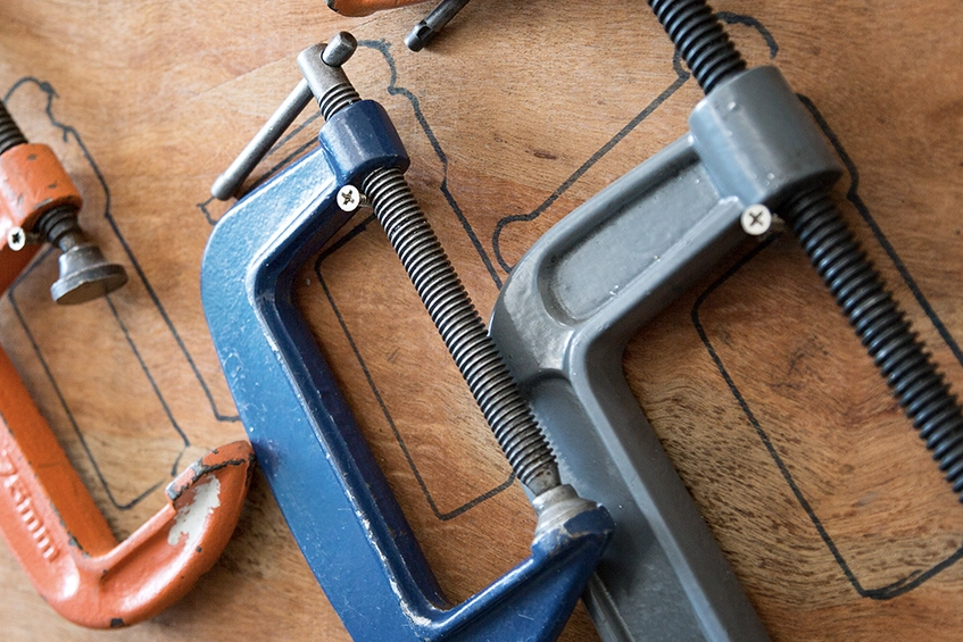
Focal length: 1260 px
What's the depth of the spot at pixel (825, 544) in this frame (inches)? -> 13.4 in.
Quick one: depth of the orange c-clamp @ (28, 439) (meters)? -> 0.432 m.
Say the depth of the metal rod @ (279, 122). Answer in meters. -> 0.380 m.
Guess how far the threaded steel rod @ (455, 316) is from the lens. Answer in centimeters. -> 34.1 cm.
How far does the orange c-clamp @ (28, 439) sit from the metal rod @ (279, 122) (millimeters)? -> 145 mm.
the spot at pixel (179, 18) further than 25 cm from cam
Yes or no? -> Yes.
